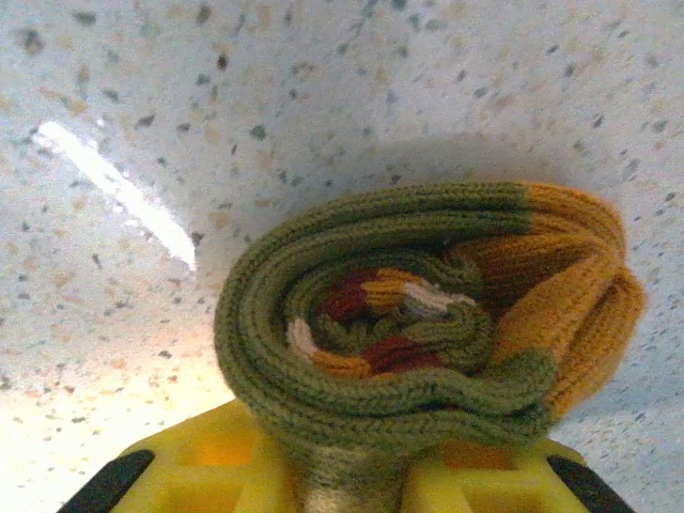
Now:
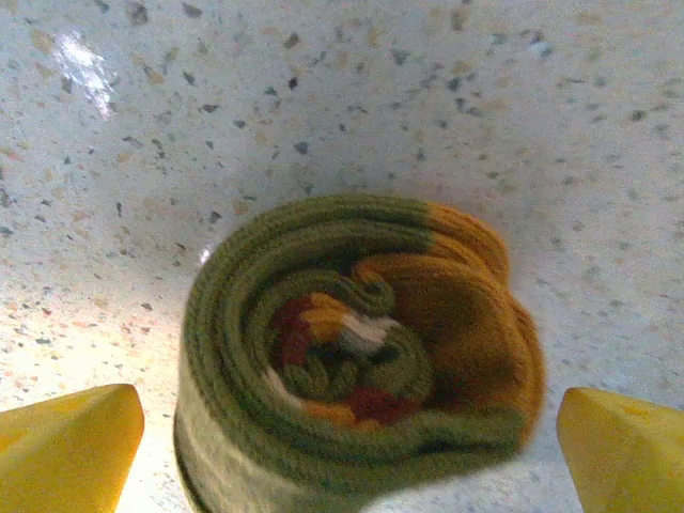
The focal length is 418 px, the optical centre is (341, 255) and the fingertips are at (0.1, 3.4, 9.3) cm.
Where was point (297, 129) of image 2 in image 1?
[247, 113]
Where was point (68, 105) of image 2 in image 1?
[3, 166]
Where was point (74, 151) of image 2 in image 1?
[27, 214]
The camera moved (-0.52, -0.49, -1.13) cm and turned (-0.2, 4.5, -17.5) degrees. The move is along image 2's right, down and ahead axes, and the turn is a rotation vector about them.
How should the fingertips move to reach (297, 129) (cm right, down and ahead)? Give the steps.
Same point in image 1: (247, 113)
Lens distortion: small
With the camera's turn undone = (247, 113) rotated by (0.2, -4.5, 17.5) degrees = (261, 82)
Disparity in y = 82 - 129 = -47 px
Pixels from centre = 82 - 255 = -173 px
Depth = (focal length · move down - pixels from centre · move ahead) / disparity = (418 · (-0.49) - (-173) · (-1.13)) / (-47) = (-204.82 - 195.49) / (-47) = -400.31 / (-47) = 8.5 cm
Right of the camera = (x - centre x) · depth / focal length = (297 - 341) · 8.5 / 418 = -0.9 cm
Down from the camera = (y - centre y) · depth / focal length = (129 - 255) · 8.5 / 418 = -2.6 cm
Offset = (right, down, depth) - fingertips = (-0.9, -2.6, 8.5) - (0.1, 3.4, 9.3) = (-1.0, -6.0, -0.8) cm
Between the fingers? no
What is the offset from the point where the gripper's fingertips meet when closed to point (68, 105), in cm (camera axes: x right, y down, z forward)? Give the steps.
Same point in image 1: (3, 166)
Lens distortion: small
With the camera's turn undone = (3, 166) rotated by (0.2, -4.5, 17.5) degrees = (-8, 49)
Disparity in x = -8 - 68 = -76 px
Pixels from centre = -8 - 341 = -349 px
Depth = (focal length · move right - pixels from centre · move ahead) / disparity = (418 · (-0.52) - (-349) · (-1.13)) / (-76) = (-217.36 - 394.37) / (-76) = -611.73 / (-76) = 8.0 cm
Right of the camera = (x - centre x) · depth / focal length = (68 - 341) · 8.0 / 418 = -5.2 cm
Down from the camera = (y - centre y) · depth / focal length = (105 - 255) · 8.0 / 418 = -2.9 cm
Offset = (right, down, depth) - fingertips = (-5.2, -2.9, 8.0) - (0.1, 3.4, 9.3) = (-5.3, -6.3, -1.3) cm
Between the fingers? no
